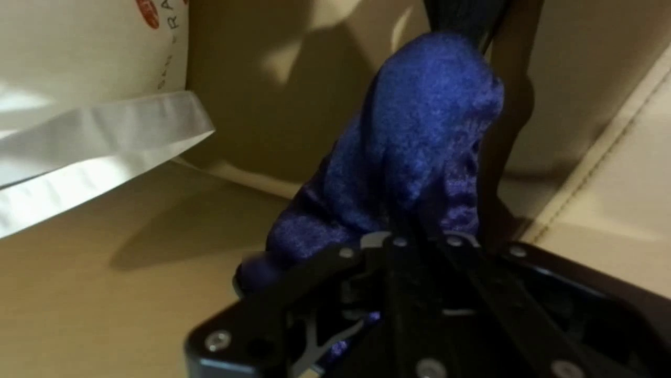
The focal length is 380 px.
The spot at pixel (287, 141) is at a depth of 44.6 centimeters.
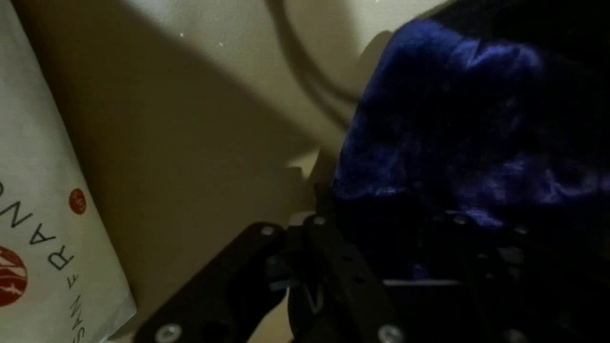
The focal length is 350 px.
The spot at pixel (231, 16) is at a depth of 17.3 centimeters.
